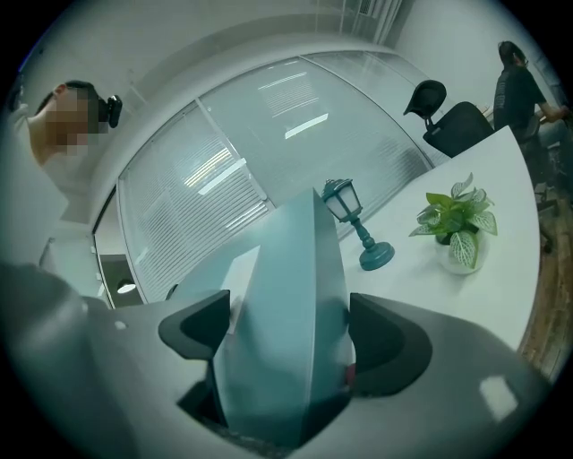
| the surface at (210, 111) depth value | 0.75 m. |
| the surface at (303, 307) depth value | 0.06 m. |
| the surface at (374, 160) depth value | 0.65 m. |
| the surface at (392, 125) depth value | 0.67 m. |
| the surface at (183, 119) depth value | 0.78 m. |
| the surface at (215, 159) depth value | 0.70 m. |
